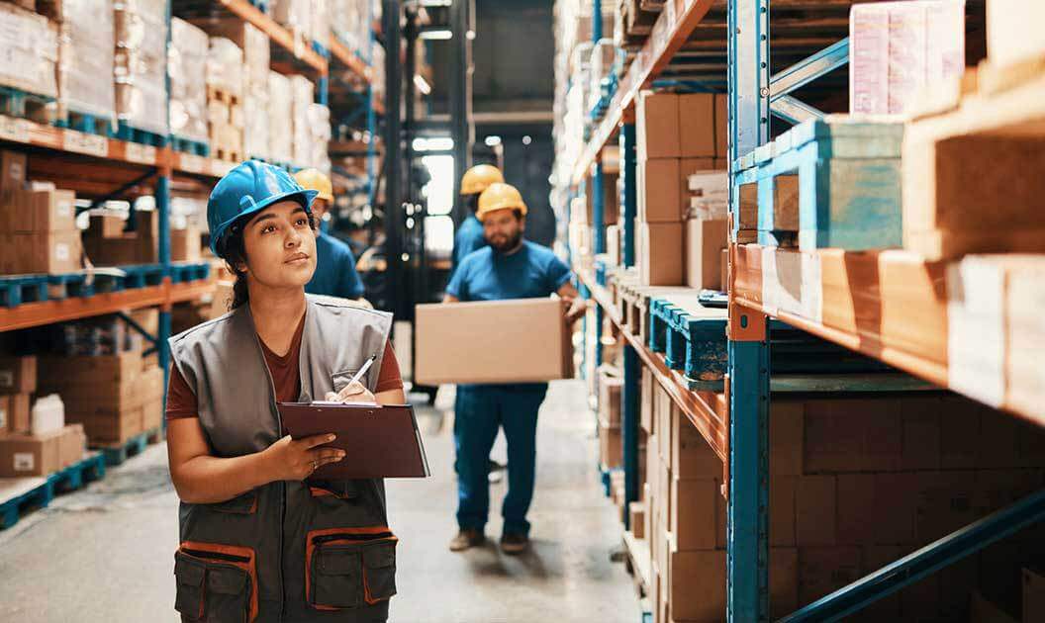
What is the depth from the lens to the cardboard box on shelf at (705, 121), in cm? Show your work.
Edges: (702, 93), (702, 157)
Physical span across the view ~ 26.4 cm
Apparent span = 157 - 93 = 64 px
Focal length ~ 880 px
Depth = focal length * physical span / apparent span = 880 * 26.4 / 64 = 363.0 cm
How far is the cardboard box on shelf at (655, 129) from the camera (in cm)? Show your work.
Edges: (657, 93), (659, 157)
Physical span across the view ~ 26.9 cm
Apparent span = sqrt((659 - 657)**2 + (157 - 93)**2) = 64 px
Depth = focal length * physical span / apparent span = 880 * 26.9 / 64 = 369.9 cm
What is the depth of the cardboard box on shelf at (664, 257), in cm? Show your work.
Edges: (661, 222), (661, 286)
Physical span across the view ~ 27.0 cm
Apparent span = 286 - 222 = 64 px
Depth = focal length * physical span / apparent span = 880 * 27.0 / 64 = 371.2 cm
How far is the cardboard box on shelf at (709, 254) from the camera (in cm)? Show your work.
Edges: (706, 219), (706, 289)
Physical span across the view ~ 27.0 cm
Apparent span = 289 - 219 = 70 px
Depth = focal length * physical span / apparent span = 880 * 27.0 / 70 = 339.4 cm
